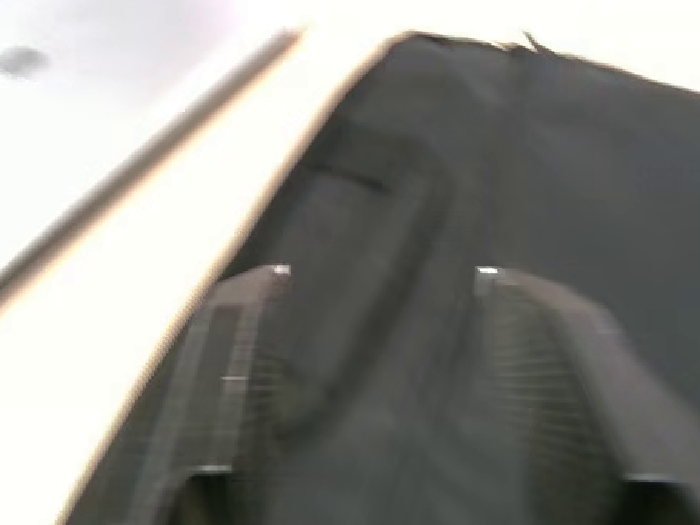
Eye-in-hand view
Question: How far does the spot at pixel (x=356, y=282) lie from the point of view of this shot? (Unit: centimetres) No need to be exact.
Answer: Roughly 25 centimetres.

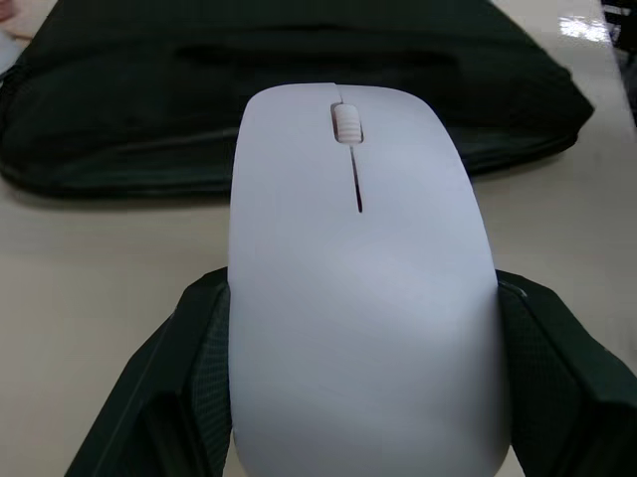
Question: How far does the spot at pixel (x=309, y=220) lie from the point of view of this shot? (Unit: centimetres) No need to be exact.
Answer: Roughly 8 centimetres.

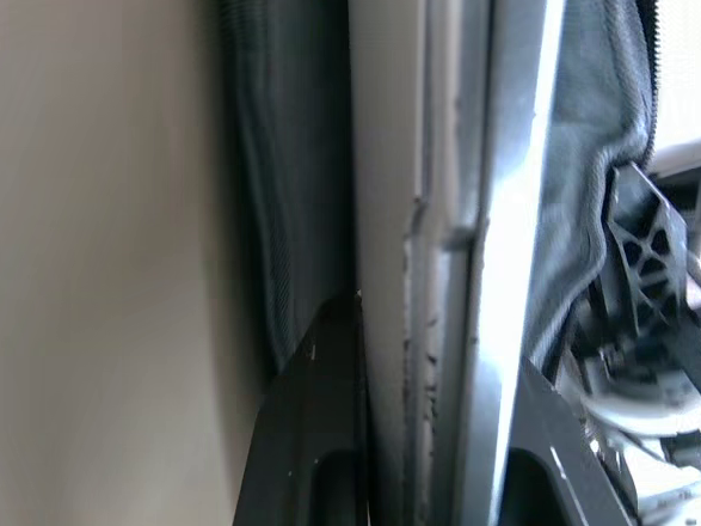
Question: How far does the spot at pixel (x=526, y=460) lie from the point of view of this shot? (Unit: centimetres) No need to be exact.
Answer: Roughly 6 centimetres.

